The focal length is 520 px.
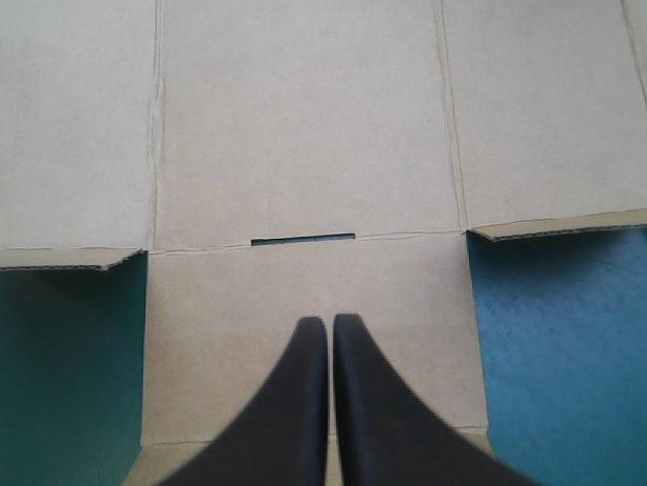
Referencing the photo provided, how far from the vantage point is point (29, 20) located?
0.34m

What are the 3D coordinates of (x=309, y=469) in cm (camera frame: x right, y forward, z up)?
(-0.2, 6.4, -2.7)

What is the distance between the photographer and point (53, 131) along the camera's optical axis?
1.058 feet

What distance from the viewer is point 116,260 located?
0.933ft

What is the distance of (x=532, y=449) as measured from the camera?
10.36 inches

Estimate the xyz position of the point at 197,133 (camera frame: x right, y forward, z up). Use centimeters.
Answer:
(-7.7, 31.4, 6.7)

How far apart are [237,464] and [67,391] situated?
10.34 inches

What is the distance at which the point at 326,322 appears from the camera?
285mm

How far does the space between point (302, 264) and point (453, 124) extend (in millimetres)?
120

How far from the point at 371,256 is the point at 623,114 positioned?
0.529ft

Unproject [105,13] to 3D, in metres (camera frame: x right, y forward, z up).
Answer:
(-0.144, 0.337, 0.152)

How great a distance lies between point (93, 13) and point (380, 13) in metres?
0.19

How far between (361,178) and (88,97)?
18.1 centimetres

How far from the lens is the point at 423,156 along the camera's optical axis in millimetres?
297

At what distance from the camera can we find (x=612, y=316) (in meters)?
0.27

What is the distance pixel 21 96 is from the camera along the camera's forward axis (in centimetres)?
32.9

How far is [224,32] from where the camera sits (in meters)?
0.33
